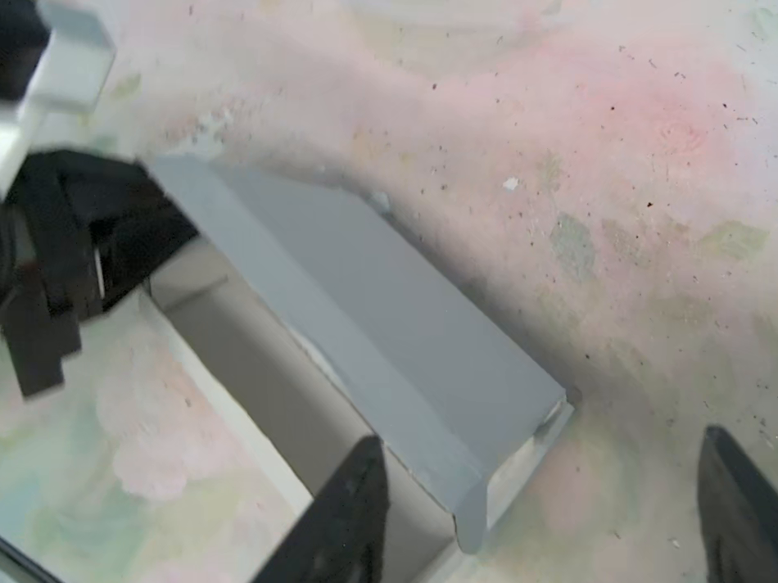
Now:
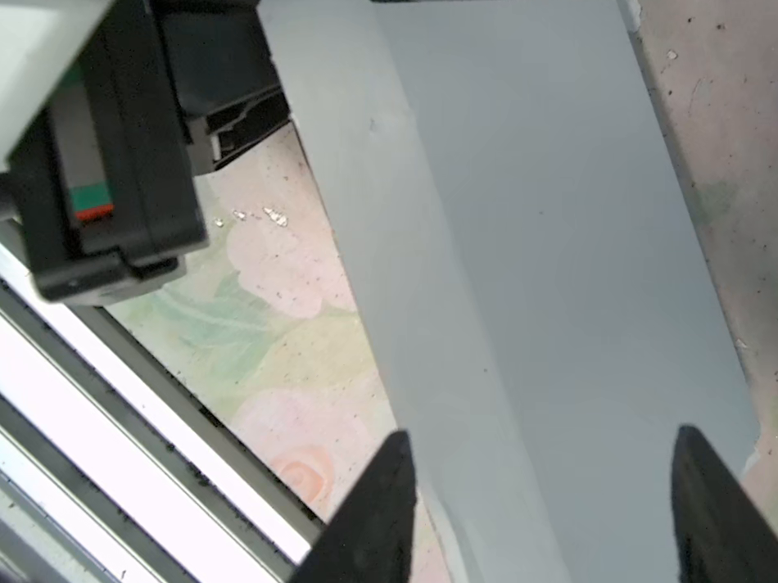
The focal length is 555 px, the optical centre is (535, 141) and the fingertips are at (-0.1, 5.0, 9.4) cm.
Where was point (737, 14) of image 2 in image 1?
[453, 175]
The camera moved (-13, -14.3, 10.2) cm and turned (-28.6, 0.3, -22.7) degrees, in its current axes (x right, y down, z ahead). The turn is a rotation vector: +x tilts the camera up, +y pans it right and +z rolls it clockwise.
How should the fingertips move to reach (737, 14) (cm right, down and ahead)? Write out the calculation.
Same point in image 1: (453, 175)
Lens distortion: small
Without the rotation = (453, 175) rotated by (28.6, -0.3, 22.7) degrees = (492, -152)
Parallax in x = 492 − 737 = -245 px
Pixels from centre = 492 − 535 = -43 px
Depth = (focal length × move right − pixels from centre × move ahead) / parallax = (555 × (-13) − (-43) × 10.2) / (-245) = (-7215 − (-438.6)) / (-245) = -6776.4 / (-245) = 27.7 cm
Right of the camera ≈ 10.1 cm
Down from the camera ≈ -6.0 cm
From the fingertips = (right, down, depth) − fingertips = (10.1, -6.0, 27.7) − (-0.1, 5.0, 9.4) = (10.2, -11.0, 18.3) cm
If I closed now, would that point be between the fingertips? no
